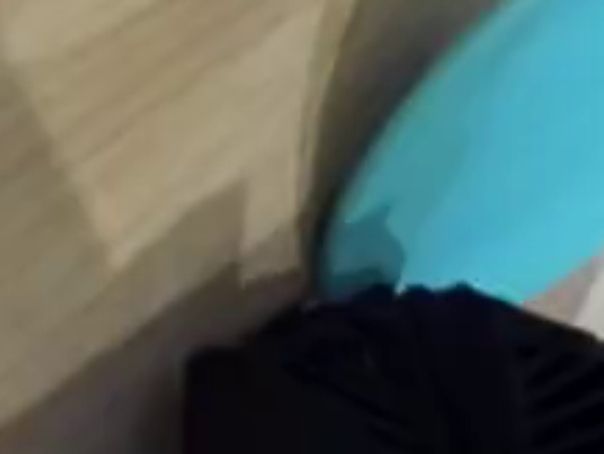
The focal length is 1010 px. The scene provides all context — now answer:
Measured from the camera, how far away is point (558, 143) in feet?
0.67

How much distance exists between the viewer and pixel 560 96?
7.65 inches

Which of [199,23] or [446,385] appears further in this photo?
[446,385]

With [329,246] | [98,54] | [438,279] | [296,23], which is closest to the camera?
[98,54]

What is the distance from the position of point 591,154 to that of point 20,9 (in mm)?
141

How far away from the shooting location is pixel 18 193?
0.11m

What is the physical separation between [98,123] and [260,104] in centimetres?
3.8

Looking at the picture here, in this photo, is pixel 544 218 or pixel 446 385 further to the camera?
pixel 544 218

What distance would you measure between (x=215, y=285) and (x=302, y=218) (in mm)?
18

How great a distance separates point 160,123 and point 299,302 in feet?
0.17

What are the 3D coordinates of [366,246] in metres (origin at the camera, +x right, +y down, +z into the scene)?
(0.011, 0.003, 0.185)

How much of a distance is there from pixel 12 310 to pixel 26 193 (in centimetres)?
1.5

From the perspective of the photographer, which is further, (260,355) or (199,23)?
(260,355)

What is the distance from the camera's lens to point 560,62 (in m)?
0.19

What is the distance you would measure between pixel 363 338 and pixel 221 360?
35 millimetres

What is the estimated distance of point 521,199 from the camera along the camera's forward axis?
0.683 feet

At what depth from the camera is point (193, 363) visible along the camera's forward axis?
152 millimetres

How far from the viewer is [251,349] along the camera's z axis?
0.16 m

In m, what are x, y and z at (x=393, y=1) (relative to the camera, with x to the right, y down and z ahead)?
(0.015, -0.039, 0.179)

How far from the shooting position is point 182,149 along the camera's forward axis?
13.5 centimetres

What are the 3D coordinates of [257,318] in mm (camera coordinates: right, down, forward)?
(-7, 15, 165)

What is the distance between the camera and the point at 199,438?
148mm

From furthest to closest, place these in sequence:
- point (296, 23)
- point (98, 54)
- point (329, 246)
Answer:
point (329, 246) > point (296, 23) > point (98, 54)
